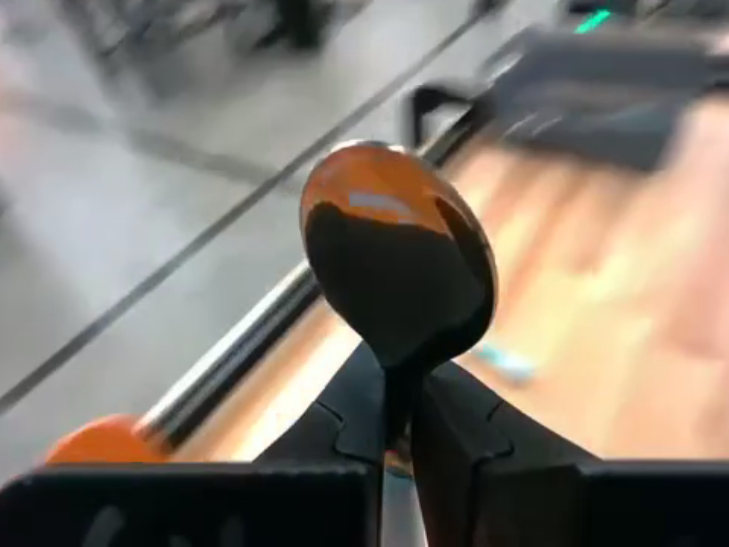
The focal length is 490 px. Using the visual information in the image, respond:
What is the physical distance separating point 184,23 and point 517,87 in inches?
151.53

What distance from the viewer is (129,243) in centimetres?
215.5

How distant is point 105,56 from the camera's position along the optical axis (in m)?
3.665

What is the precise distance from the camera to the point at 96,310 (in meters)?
1.859

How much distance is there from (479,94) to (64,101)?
158.61 inches

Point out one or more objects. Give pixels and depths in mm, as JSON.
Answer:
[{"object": "blue-handled spoon", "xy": [398, 266], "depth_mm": 84}]

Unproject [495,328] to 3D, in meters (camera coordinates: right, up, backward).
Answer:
(0.098, -0.041, -0.369)

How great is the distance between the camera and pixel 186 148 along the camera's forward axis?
9.044ft

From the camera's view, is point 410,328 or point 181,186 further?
point 181,186

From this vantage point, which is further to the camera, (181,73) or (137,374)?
(181,73)

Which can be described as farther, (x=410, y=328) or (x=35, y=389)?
(x=35, y=389)

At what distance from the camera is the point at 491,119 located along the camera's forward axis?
1.749 feet

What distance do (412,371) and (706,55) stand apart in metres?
0.560

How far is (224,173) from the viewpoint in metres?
2.465

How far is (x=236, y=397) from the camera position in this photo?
1.184 ft

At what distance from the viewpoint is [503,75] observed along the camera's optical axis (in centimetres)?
55.3

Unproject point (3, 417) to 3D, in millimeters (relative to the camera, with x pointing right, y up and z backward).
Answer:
(-1170, -466, -1548)

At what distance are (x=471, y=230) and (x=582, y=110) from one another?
460 mm
